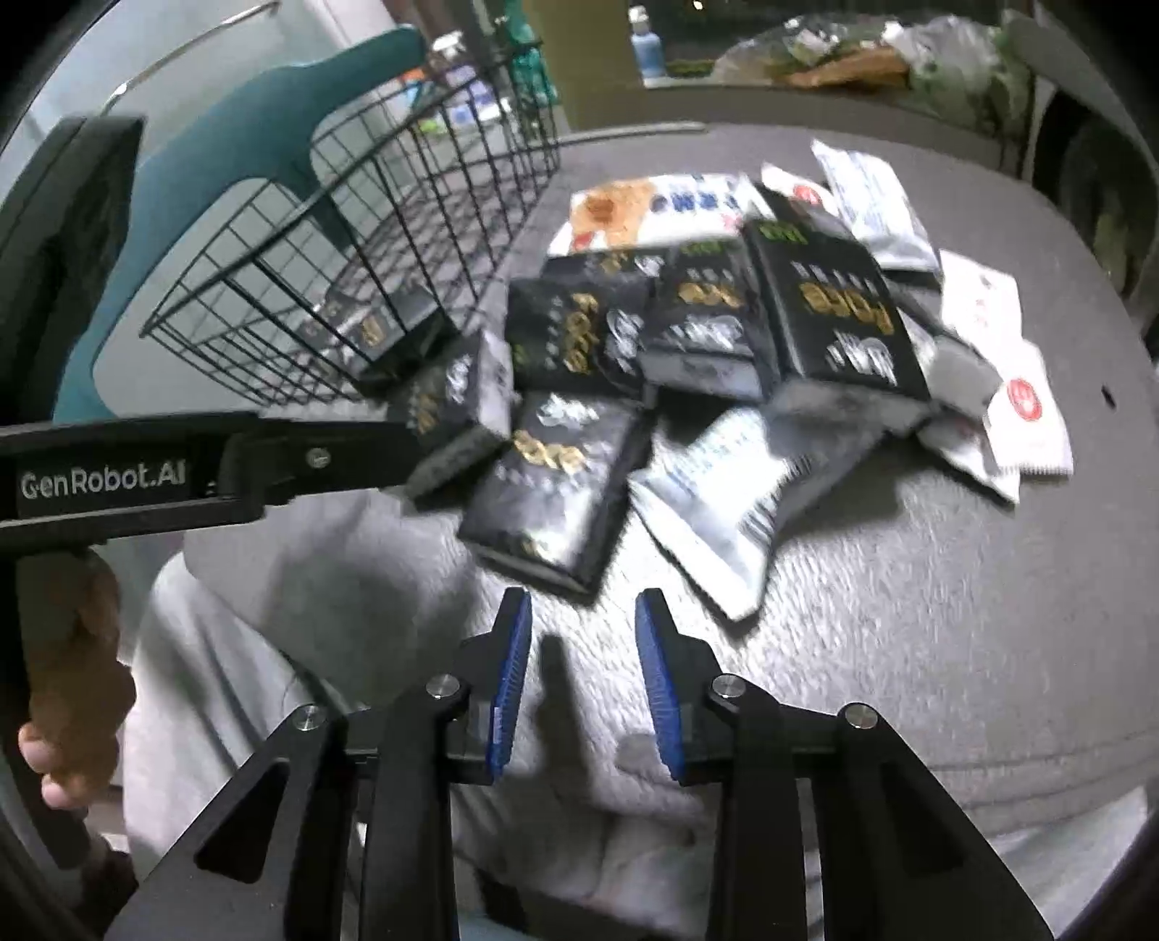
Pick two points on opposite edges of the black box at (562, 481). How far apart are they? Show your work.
Actual span: about 4.6 cm
Opposite edges: (501, 457), (625, 506)
Apparent span = sqrt((625 - 501)^2 + (506 - 457)^2) = 133 px
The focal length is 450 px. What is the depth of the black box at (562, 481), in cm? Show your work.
Depth = focal length * actual span / apparent span = 450 * 4.6 / 133 = 15.6 cm
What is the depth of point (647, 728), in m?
0.12
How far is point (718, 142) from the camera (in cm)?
27.4
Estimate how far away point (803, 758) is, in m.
0.06
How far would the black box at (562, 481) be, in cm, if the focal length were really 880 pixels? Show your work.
Depth = focal length * actual span / apparent span = 880 * 4.6 / 133 = 30.4 cm
